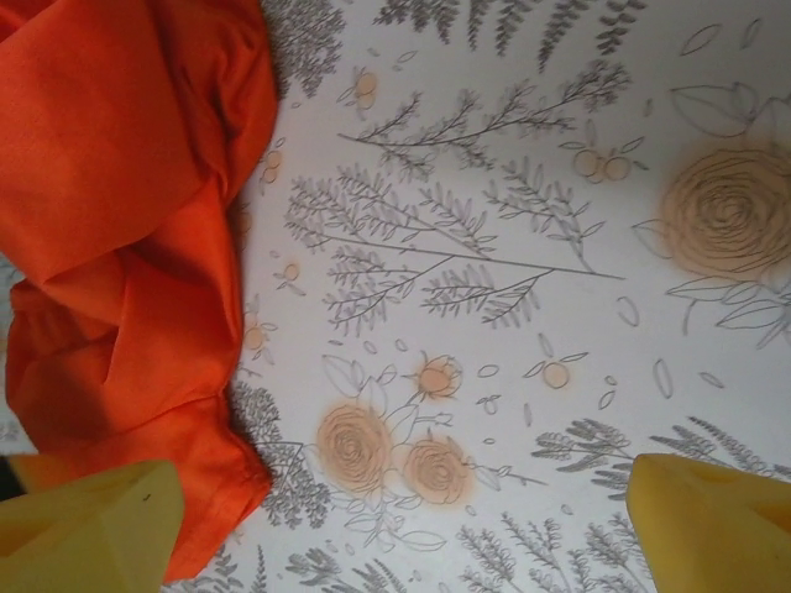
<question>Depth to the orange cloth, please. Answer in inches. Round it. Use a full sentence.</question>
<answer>The depth of the orange cloth is 7 inches.</answer>
